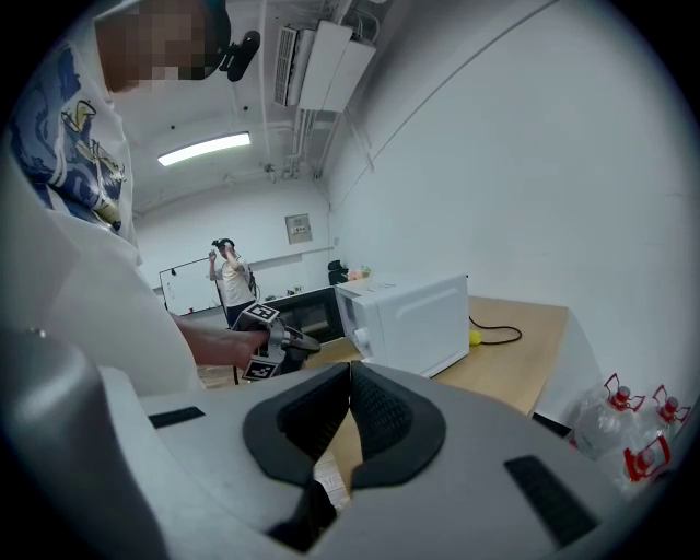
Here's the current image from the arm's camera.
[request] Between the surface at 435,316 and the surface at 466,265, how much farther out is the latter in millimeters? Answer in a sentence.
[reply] Relative to the surface at 435,316, the surface at 466,265 is further back by 560 mm.
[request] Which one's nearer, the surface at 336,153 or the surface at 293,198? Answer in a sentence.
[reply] The nearer to the camera, of the surface at 336,153 and the surface at 293,198, is the surface at 336,153.
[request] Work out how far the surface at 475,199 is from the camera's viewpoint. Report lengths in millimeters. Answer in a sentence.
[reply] The distance between the lens and the surface at 475,199 is 737 mm.
